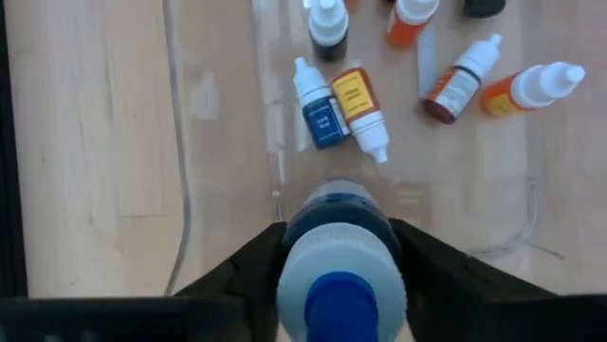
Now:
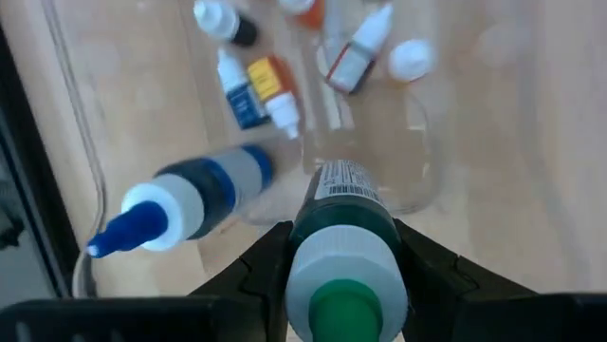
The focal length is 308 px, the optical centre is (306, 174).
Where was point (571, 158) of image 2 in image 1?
out of view
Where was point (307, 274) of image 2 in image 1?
moved
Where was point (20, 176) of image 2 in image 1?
out of view
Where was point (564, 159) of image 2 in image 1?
out of view
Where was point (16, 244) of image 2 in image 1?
out of view
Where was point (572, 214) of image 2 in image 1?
out of view
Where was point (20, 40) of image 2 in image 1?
out of view
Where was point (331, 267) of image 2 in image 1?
moved
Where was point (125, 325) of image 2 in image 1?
on the gripper
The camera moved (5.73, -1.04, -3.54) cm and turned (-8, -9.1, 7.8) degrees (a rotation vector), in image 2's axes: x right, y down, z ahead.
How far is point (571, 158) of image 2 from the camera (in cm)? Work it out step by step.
In image 1: out of view, so can't triangulate
Depth ≈ 16.2 cm
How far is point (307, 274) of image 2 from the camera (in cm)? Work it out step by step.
In image 1: it moved, so can't triangulate
Depth ≈ 7.0 cm
